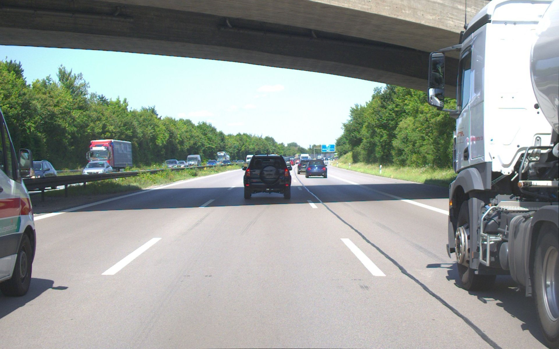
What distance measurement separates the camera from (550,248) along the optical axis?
27.4ft

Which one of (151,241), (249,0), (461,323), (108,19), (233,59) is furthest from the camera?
(233,59)

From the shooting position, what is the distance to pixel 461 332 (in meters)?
8.94

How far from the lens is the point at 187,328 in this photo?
8.85m

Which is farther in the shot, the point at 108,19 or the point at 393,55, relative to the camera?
the point at 393,55

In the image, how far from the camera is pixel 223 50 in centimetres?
4226

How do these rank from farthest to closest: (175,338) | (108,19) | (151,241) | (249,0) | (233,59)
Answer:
1. (233,59)
2. (108,19)
3. (249,0)
4. (151,241)
5. (175,338)

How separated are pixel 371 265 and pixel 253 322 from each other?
17.5ft

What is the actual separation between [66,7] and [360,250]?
22.0 meters

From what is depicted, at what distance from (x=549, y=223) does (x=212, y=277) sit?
16.3 feet

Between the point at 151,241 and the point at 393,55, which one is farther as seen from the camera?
the point at 393,55

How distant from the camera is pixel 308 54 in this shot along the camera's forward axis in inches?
1717

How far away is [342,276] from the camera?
12.9m

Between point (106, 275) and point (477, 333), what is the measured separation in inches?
228

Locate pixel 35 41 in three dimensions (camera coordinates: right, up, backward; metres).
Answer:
(-9.34, 4.97, -38.42)

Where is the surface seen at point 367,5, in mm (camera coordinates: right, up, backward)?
(2848, 5218, -31624)

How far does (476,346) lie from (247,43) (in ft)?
111

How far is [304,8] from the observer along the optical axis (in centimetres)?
3170

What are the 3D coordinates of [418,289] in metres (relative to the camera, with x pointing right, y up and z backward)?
(1.65, -1.38, -11.71)

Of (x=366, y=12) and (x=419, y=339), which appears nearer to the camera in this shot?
(x=419, y=339)

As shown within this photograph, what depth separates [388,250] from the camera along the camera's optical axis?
1650cm

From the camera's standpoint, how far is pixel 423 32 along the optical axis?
3620cm

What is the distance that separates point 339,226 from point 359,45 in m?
24.9
